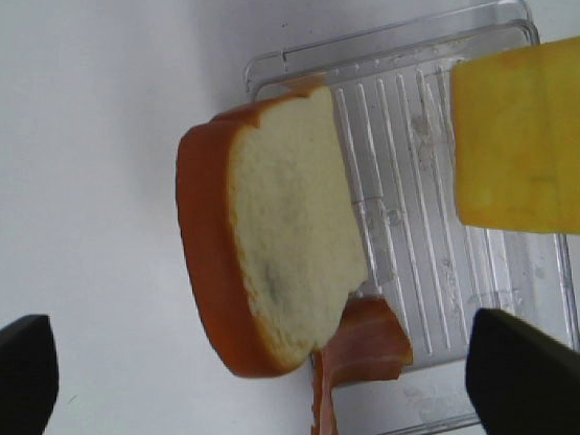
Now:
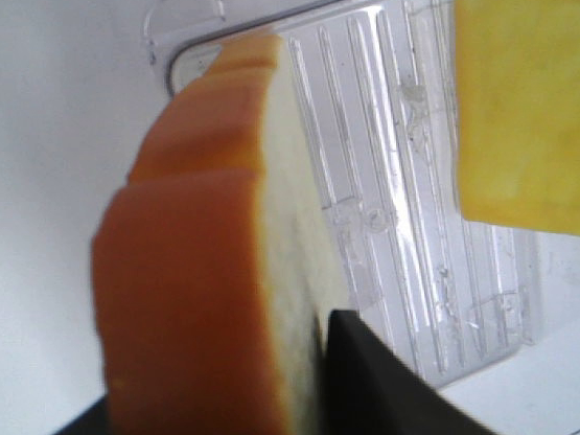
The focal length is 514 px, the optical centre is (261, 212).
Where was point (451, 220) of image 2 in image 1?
[453, 224]
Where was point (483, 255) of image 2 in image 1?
[480, 256]
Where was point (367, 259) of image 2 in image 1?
[385, 245]
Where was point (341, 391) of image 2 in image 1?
moved
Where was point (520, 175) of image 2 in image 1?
[493, 187]
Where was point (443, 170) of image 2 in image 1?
[446, 186]
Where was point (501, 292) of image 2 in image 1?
[497, 289]
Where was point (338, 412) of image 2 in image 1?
moved
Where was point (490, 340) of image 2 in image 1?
hidden
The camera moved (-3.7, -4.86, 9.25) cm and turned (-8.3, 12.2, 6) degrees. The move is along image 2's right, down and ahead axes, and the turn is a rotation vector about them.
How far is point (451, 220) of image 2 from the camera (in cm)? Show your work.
Match in image 1: (453, 224)
Lens distortion: small
Without the rotation = (453, 224) rotated by (8.3, -12.2, -6) degrees = (333, 137)
Shift in x = 333 - 451 = -118 px
Pixels from centre = 333 - 261 = 72 px
Depth = (focal length * move right - pixels from centre * move ahead) / shift = (514 * (-3.7) - 72 * 9.25) / (-118) = (-1901.8 - 666) / (-118) = -2567.8 / (-118) = 21.8 cm
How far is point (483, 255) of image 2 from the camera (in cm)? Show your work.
Match in image 1: (480, 256)
Lens distortion: small
Without the rotation = (480, 256) rotated by (8.3, -12.2, -6) degrees = (359, 165)
Shift in x = 359 - 483 = -124 px
Pixels from centre = 359 - 261 = 98 px
Depth = (focal length * move right - pixels from centre * move ahead) / shift = (514 * (-3.7) - 98 * 9.25) / (-124) = (-1901.8 - 906.5) / (-124) = -2808.3 / (-124) = 22.6 cm
